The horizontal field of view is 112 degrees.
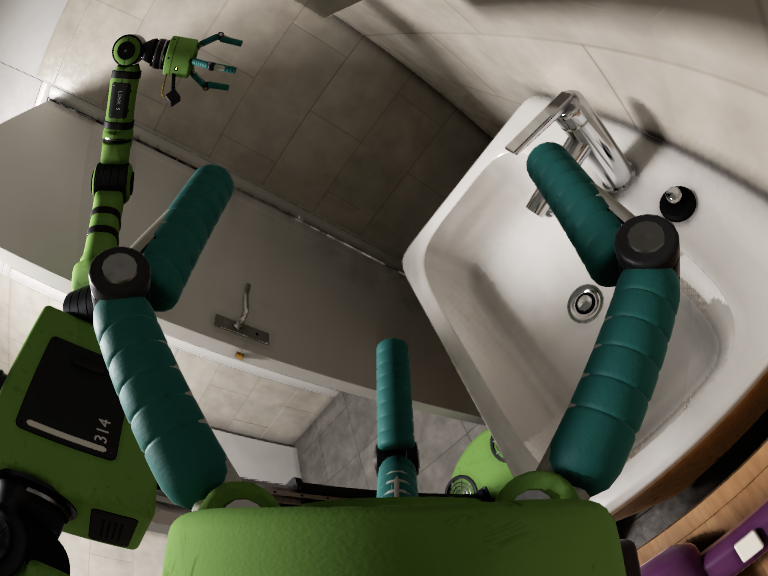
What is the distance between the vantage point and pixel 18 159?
0.727 m

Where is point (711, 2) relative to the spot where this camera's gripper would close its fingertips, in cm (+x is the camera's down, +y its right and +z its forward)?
(-17.7, 22.1, 1.7)

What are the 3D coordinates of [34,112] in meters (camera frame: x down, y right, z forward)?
(-0.624, -1.243, 0.900)

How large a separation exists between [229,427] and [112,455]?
7.149 ft

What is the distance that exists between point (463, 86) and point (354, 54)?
19.95 inches

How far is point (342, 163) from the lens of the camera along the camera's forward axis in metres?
1.542

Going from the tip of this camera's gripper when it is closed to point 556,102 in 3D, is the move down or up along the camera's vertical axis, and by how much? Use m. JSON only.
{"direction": "up", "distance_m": 0.184}

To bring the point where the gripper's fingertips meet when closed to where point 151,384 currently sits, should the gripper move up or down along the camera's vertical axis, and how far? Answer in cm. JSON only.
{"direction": "down", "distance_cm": 3.2}

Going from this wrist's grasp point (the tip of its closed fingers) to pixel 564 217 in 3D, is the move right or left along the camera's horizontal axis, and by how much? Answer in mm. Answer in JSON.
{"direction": "right", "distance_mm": 43}

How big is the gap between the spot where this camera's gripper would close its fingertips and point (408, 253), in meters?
0.647

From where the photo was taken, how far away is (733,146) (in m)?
0.266

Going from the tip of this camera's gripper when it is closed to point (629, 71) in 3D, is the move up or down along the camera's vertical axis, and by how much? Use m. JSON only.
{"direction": "up", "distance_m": 0.222}

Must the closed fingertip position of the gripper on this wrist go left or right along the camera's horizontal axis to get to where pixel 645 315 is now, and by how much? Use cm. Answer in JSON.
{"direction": "right", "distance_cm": 4.5}

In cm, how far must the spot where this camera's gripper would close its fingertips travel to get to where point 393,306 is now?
147.5

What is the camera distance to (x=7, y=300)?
4.480 feet

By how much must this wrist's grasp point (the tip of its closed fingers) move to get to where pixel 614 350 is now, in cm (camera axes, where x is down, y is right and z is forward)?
(2.6, 3.9, -7.1)

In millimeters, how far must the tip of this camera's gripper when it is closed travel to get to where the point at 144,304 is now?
80

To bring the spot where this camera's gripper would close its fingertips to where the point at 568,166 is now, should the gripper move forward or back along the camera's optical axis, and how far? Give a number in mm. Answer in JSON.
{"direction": "back", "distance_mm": 39}

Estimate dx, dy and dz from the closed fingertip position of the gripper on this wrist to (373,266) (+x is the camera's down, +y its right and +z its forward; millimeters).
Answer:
(-83, -48, 1669)

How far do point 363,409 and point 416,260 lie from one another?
1.542 meters
